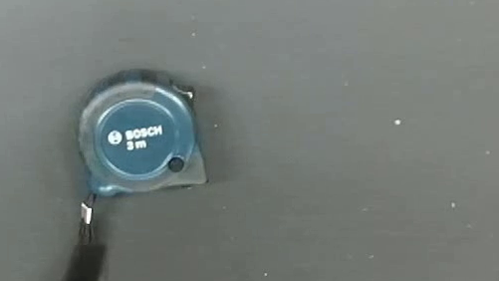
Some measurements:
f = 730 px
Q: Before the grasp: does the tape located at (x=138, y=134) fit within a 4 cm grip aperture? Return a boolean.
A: false
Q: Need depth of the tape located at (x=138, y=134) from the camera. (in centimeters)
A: About 36.2 cm from the camera.
